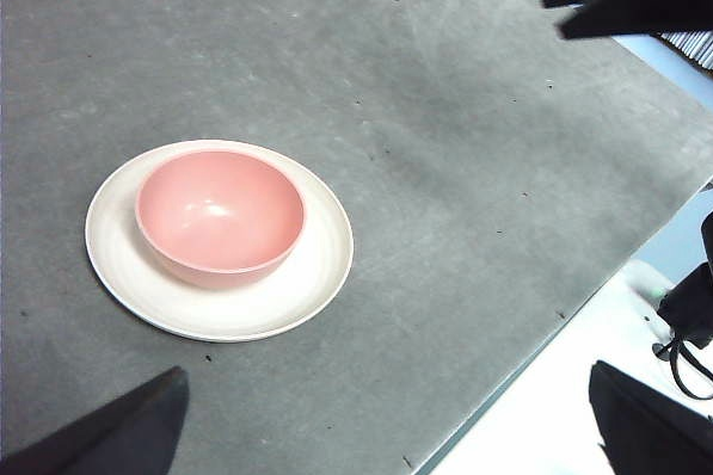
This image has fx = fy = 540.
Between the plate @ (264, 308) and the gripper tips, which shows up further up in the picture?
the plate @ (264, 308)
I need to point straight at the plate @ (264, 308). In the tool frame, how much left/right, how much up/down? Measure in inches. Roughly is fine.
4 to the left and 5 down
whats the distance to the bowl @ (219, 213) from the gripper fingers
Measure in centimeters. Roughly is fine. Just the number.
38
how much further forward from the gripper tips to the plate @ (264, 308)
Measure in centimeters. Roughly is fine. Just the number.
27
